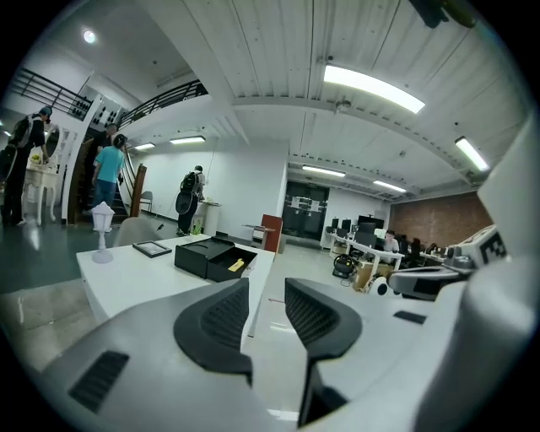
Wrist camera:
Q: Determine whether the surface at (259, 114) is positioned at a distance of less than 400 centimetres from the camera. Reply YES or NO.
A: YES
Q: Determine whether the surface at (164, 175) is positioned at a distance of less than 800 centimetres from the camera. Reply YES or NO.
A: YES
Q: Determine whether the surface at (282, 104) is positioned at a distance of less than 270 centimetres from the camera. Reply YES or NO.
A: YES
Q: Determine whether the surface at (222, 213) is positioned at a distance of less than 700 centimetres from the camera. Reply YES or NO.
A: YES
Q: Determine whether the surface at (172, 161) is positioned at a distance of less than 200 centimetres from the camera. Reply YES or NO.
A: NO
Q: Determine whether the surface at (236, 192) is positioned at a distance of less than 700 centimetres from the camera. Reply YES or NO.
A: YES
